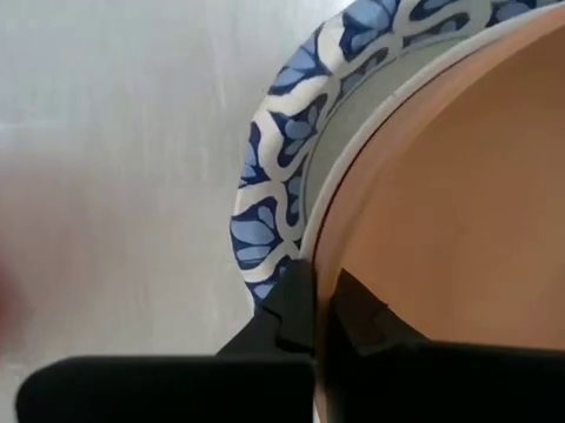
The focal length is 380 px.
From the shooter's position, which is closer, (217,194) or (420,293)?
(420,293)

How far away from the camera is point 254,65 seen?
18.0cm

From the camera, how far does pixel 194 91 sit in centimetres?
18.1

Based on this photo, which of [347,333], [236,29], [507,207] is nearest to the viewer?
[347,333]

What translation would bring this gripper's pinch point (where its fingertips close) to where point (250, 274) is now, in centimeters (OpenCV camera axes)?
(-1.8, 0.5, 3.5)

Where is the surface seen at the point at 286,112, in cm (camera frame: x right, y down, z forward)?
(0.1, -3.4, 13.1)

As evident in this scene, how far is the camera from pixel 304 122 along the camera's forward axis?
0.447 ft

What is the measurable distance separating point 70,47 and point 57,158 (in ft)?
0.174

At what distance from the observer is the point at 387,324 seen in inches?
2.65

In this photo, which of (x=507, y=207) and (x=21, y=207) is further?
(x=21, y=207)

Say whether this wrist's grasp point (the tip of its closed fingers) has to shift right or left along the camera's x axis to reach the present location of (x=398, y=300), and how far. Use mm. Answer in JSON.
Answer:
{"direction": "right", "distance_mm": 31}

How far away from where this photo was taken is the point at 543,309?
0.135 meters

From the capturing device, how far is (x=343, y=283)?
0.086 metres

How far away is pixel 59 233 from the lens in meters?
0.194

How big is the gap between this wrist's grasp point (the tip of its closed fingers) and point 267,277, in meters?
0.039

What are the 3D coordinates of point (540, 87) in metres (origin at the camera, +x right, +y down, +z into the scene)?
(0.068, -0.033, 0.101)

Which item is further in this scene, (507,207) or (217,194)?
(217,194)

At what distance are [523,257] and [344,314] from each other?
0.294 ft

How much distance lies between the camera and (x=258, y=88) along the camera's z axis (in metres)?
0.183

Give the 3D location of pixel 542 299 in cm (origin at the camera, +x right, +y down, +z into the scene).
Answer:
(9.0, 3.1, 13.4)

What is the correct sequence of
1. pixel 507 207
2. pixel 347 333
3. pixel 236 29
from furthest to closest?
pixel 236 29
pixel 507 207
pixel 347 333

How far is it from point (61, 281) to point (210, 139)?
0.114 meters

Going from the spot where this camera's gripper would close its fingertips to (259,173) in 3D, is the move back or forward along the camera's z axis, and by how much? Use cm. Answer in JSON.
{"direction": "forward", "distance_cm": 2.6}

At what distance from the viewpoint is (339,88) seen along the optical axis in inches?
5.47

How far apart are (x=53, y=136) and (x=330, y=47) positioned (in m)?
0.141

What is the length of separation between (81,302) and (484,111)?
209mm

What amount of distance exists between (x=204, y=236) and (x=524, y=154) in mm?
146
